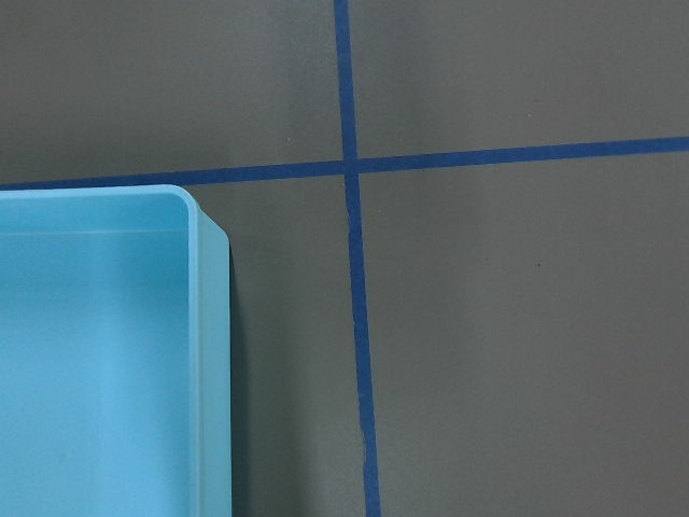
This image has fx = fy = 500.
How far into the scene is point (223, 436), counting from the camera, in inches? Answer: 12 inches.
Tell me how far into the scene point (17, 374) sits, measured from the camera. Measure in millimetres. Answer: 350 millimetres.
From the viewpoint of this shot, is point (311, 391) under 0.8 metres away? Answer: Yep.
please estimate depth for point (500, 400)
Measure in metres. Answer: 0.35 metres.
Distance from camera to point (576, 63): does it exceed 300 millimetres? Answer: Yep.
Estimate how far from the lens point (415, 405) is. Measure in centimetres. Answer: 35 centimetres.
